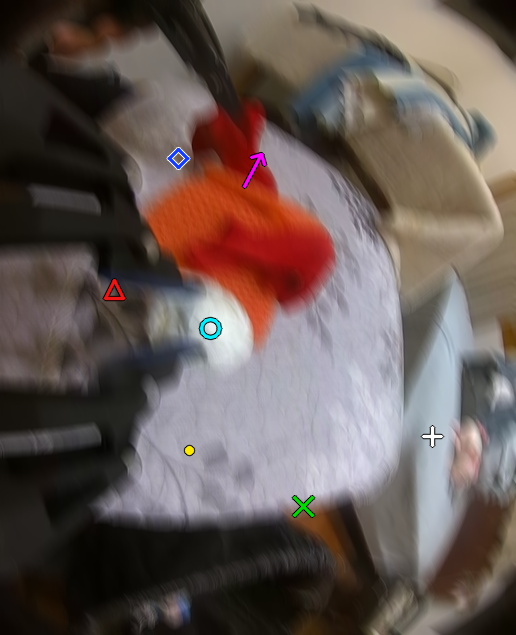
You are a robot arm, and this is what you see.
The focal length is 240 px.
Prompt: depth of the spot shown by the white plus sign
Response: roughly 531 mm

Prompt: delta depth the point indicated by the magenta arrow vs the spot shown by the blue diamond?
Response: roughly 81 mm

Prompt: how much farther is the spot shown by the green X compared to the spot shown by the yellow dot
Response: roughly 44 mm

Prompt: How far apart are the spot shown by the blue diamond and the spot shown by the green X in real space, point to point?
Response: roughly 420 mm

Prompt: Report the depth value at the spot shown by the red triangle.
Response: roughly 166 mm

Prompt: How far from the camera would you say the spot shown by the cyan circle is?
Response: roughly 111 mm

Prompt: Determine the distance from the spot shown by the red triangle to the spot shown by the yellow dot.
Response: roughly 139 mm

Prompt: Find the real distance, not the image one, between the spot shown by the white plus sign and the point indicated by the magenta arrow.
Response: roughly 835 mm

